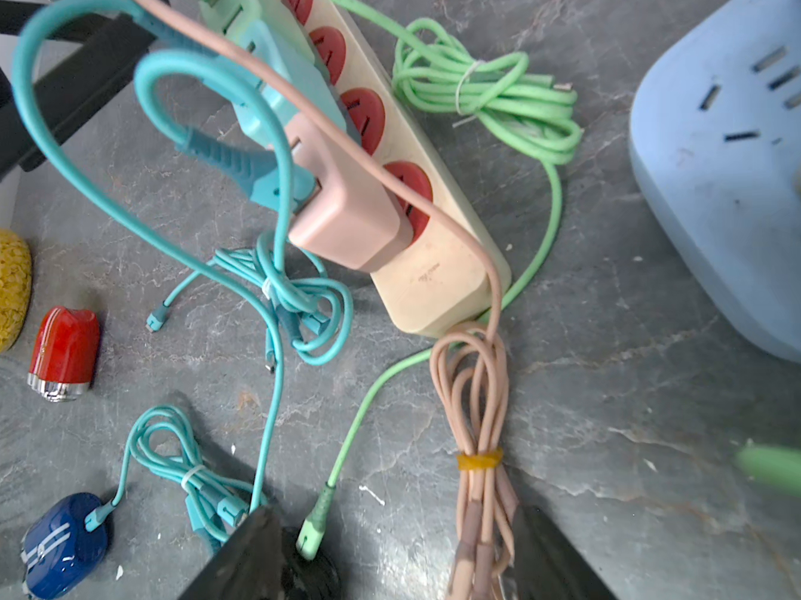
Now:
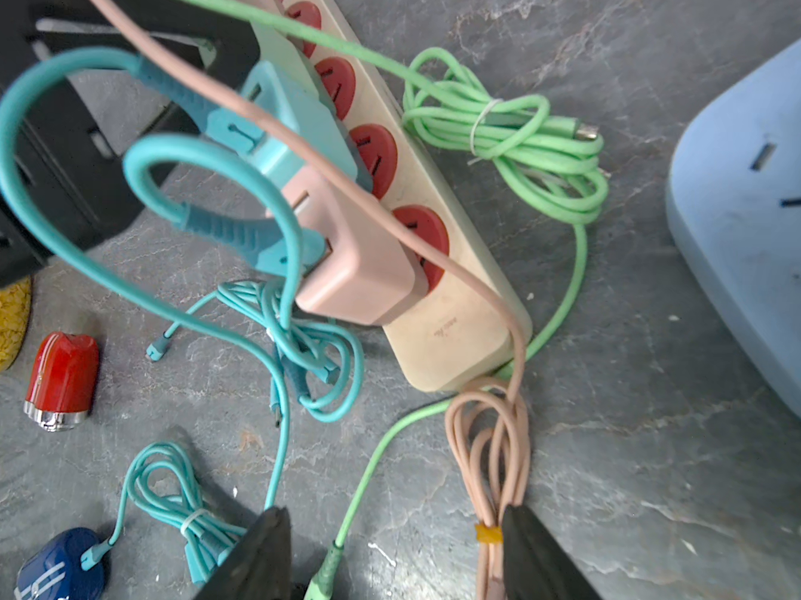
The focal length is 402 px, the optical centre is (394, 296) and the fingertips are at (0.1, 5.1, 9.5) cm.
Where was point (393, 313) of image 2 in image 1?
[381, 259]
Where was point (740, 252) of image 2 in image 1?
[690, 184]
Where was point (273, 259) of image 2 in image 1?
[266, 190]
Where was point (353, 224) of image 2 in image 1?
[341, 165]
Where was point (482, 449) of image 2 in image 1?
[463, 387]
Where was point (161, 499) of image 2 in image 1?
[162, 457]
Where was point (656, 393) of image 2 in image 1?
[622, 328]
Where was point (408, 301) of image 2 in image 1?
[394, 247]
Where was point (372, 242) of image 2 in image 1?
[359, 184]
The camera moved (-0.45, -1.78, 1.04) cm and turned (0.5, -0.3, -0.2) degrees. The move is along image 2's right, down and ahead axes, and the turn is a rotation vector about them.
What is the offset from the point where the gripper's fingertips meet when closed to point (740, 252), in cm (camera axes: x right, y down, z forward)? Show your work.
In image 1: (690, 184)
Lens distortion: small, but non-square pixels can throw off triangulation
Depth ≈ 10.3 cm
Right of the camera = (x - centre x) * depth / focal length = (740 - 394) * 10.3 / 402 = 8.9 cm
Down from the camera = (y - centre y) * depth / focal length = (252 - 296) * 10.3 / 402 = -1.1 cm
From the fingertips = (right, down, depth) - fingertips = (8.9, -1.1, 10.3) - (0.1, 5.1, 9.5) = (8.8, -6.2, 0.8) cm
Is that point where the fingertips would close? no
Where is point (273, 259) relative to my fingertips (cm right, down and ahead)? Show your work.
In image 1: (266, 190)
Lens distortion: small, but non-square pixels can throw off triangulation
Depth ≈ 10.1 cm
Right of the camera = (x - centre x) * depth / focal length = (273 - 394) * 10.1 / 402 = -3.0 cm
Down from the camera = (y - centre y) * depth / focal length = (259 - 296) * 10.1 / 402 = -0.9 cm
From the fingertips = (right, down, depth) - fingertips = (-3.0, -0.9, 10.1) - (0.1, 5.1, 9.5) = (-3.1, -6.0, 0.6) cm
Is that point where the fingertips would close? no
